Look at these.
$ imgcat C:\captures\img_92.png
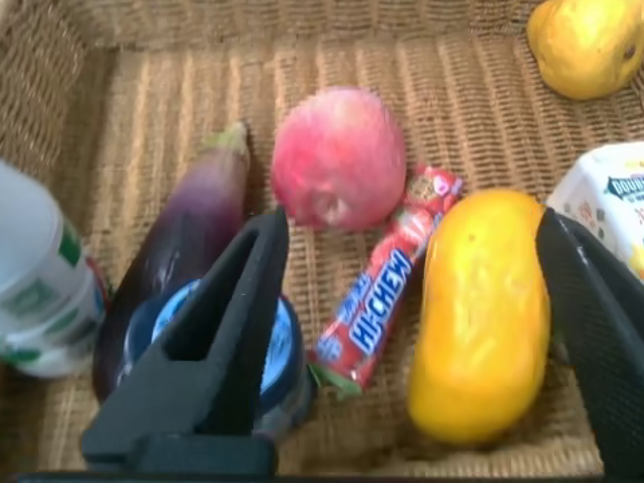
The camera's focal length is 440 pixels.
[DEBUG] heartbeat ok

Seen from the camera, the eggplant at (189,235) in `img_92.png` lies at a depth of 195 mm.
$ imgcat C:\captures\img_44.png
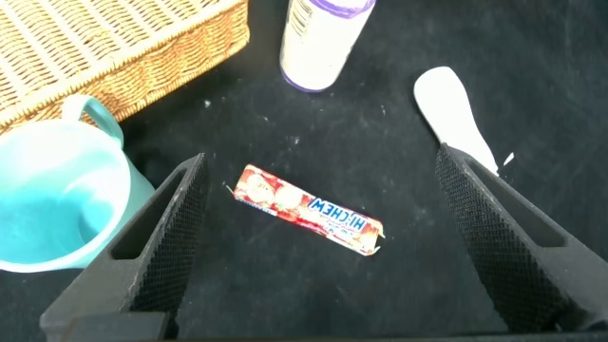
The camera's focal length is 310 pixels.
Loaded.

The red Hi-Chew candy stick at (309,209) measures 26 mm across.
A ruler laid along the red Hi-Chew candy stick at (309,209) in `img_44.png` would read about 125 mm.
